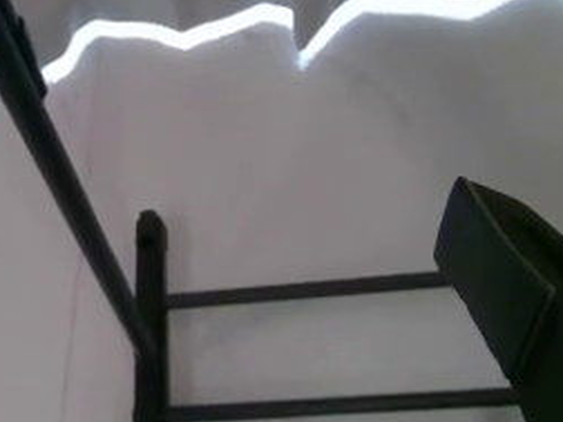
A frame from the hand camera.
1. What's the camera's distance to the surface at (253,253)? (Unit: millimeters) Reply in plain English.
From the lens, the surface at (253,253) is about 913 mm away.
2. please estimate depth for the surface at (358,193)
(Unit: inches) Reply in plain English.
The surface at (358,193) is at a depth of 38 in.
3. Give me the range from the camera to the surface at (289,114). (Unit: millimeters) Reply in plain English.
Seen from the camera, the surface at (289,114) lies at a depth of 1028 mm.
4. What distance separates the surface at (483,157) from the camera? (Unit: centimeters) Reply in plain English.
Looking through the camera, the surface at (483,157) is about 98 cm away.
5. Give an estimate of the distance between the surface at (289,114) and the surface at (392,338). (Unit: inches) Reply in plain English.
Measured in 3D, the distance from the surface at (289,114) to the surface at (392,338) is 13 in.
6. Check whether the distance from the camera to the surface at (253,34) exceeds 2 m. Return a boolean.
false
